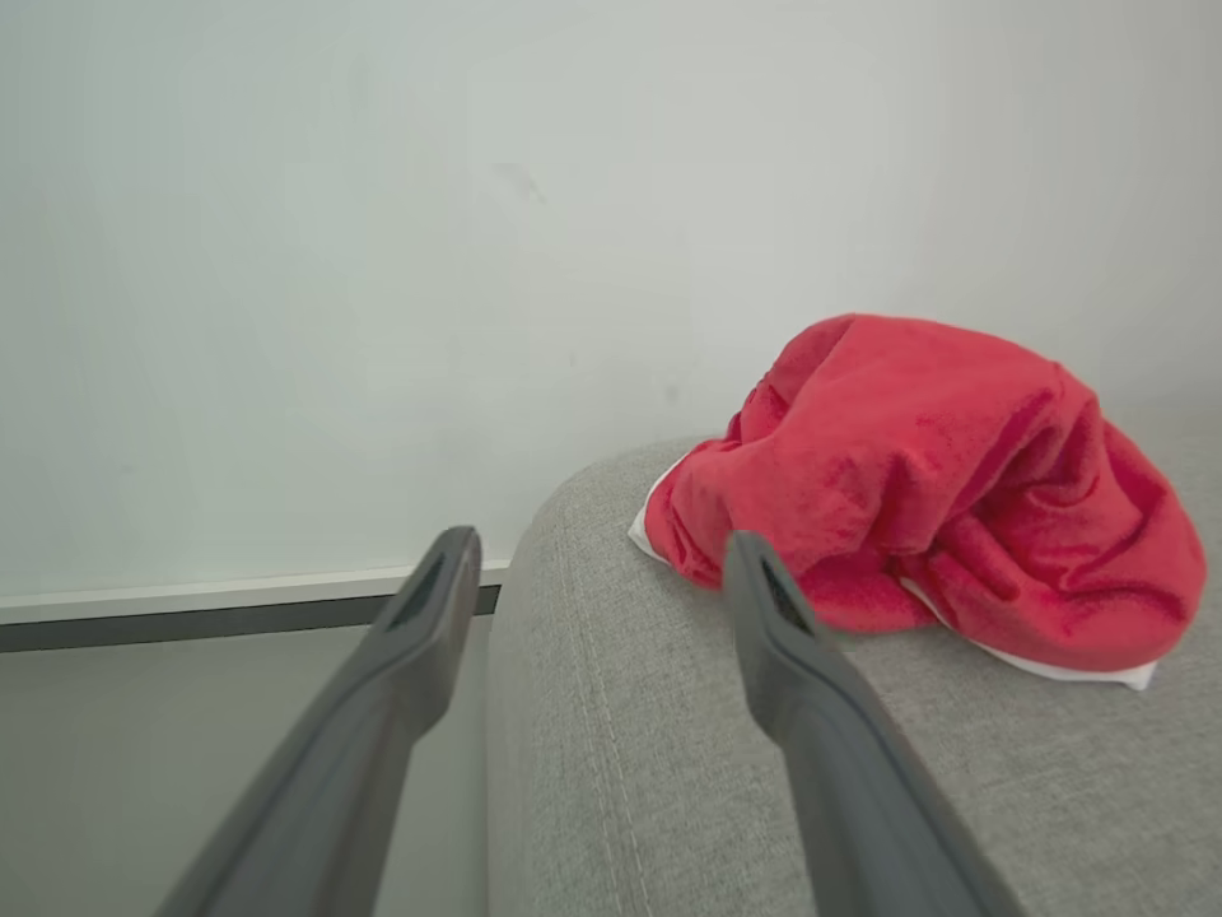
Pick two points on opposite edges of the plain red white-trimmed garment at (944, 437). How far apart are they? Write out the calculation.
True size ≈ 8.8 cm
Edges: (901, 629), (969, 330)
Size in pixels = √((969 - 901)² + (629 - 330)²) = 307 px
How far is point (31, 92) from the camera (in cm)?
37.1
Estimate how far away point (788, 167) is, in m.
0.47
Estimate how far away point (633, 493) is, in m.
0.29
